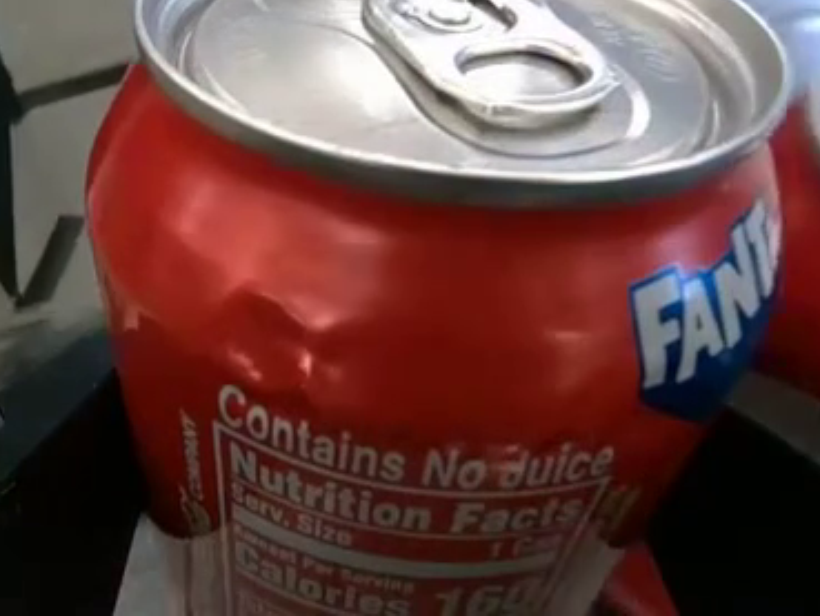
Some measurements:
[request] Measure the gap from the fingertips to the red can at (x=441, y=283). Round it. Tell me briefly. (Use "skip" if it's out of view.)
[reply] Close to 0.05 m.
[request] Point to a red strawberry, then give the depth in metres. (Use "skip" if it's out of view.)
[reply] skip
